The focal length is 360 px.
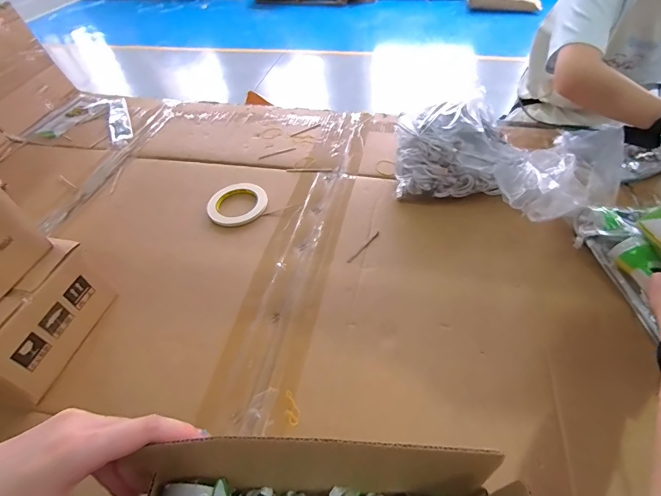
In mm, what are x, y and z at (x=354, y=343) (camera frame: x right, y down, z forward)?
(34, 128, 498)

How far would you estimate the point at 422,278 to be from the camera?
21.82 inches

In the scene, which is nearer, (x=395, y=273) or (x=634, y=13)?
(x=395, y=273)

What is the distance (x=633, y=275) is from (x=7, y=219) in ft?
2.672

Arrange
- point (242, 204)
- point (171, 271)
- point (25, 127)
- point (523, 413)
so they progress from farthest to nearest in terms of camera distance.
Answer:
point (25, 127)
point (242, 204)
point (171, 271)
point (523, 413)

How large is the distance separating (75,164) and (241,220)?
45.1 centimetres

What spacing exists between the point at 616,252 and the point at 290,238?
1.662ft

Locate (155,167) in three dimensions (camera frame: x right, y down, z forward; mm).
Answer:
(-386, -180, 805)

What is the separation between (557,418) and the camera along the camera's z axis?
420 mm

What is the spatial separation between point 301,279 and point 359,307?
0.336ft

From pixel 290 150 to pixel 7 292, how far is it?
53.8cm

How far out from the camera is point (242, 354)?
1.628ft

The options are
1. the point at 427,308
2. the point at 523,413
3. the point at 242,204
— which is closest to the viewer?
the point at 523,413

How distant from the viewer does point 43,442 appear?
230mm

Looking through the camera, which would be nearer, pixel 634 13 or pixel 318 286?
pixel 318 286

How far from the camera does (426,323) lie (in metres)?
0.503

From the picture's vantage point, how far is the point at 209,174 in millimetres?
768

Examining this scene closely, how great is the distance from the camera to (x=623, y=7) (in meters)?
0.672

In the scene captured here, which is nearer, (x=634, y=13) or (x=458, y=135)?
(x=458, y=135)

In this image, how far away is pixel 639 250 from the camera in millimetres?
506

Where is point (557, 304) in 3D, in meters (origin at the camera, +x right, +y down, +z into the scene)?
(0.323, 0.079, 0.509)

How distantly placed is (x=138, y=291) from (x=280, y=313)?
0.241 m

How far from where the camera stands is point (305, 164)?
0.766 m
